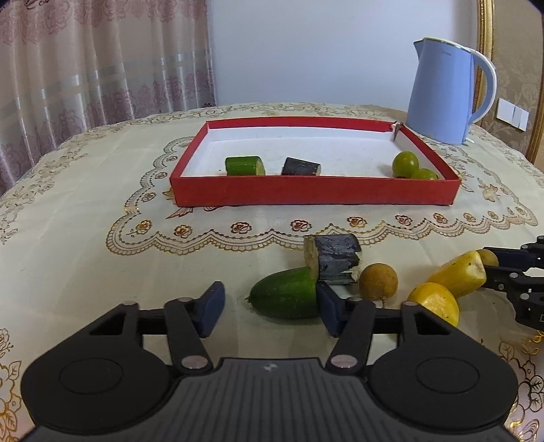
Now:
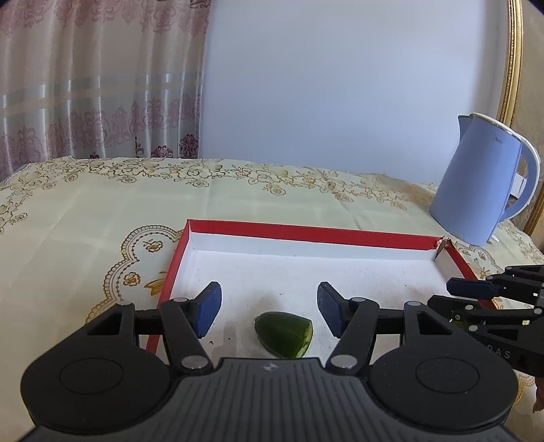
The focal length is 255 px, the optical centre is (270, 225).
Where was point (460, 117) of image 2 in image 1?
[415, 43]
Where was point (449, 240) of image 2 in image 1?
[401, 123]
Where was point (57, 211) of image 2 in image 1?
[112, 145]
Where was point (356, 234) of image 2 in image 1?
[320, 119]
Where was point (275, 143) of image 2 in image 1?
[283, 99]
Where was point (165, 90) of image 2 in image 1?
[179, 68]
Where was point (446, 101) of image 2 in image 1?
hidden
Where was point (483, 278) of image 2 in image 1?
[449, 160]
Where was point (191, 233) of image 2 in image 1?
[209, 129]
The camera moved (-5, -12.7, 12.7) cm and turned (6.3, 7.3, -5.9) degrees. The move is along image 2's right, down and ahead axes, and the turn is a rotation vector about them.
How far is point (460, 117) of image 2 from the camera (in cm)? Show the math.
Match in image 1: (415, 43)
Lens distortion: too large to triangulate
Depth by eye ≈ 35.0 cm
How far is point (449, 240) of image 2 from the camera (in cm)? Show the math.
Match in image 1: (401, 123)
Lens distortion: too large to triangulate
Depth by eye ≈ 27.3 cm
